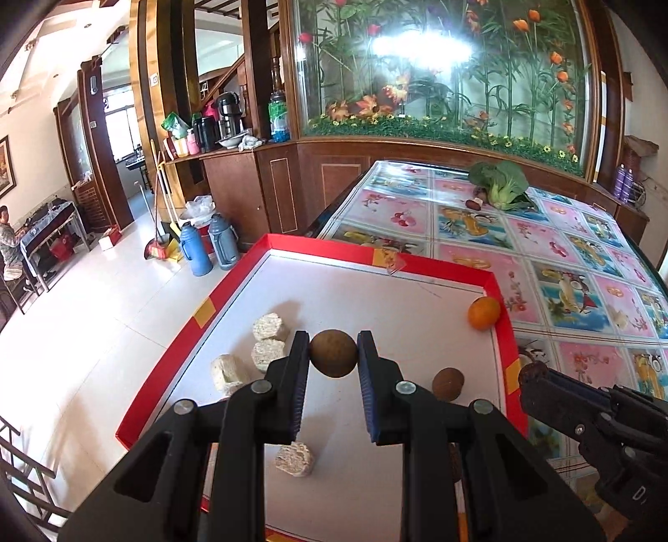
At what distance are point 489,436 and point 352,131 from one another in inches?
55.90

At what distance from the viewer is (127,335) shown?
1129mm

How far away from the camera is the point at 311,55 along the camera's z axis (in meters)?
1.008

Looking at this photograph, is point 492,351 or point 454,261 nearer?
point 492,351

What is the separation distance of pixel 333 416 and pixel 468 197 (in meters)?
0.486

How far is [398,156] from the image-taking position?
3.843ft

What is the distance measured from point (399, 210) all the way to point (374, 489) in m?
0.388

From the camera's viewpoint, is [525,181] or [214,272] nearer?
[525,181]

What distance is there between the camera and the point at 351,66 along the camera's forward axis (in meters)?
1.004

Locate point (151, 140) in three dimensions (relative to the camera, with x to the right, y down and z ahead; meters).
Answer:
(-1.305, -0.976, 1.333)

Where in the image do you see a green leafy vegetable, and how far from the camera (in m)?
(501, 183), 0.389 m

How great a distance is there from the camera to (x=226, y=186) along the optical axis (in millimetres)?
1406

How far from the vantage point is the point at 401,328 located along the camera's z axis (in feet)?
0.694

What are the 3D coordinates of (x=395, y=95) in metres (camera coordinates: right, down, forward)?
(0.327, -0.908, 1.036)

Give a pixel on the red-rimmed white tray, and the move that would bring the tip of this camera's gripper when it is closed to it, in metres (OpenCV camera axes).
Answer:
(375, 259), offset (0.046, -0.051, 0.132)

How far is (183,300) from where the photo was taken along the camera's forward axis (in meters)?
1.362

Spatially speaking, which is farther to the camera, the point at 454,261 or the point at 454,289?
the point at 454,261

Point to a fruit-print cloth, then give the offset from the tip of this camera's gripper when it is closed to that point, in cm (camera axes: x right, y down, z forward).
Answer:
(542, 246), offset (34.5, -8.1, 18.1)

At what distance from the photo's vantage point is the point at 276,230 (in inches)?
61.23

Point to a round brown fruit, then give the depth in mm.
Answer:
(332, 352), 107 mm

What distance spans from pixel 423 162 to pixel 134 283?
6.845 ft
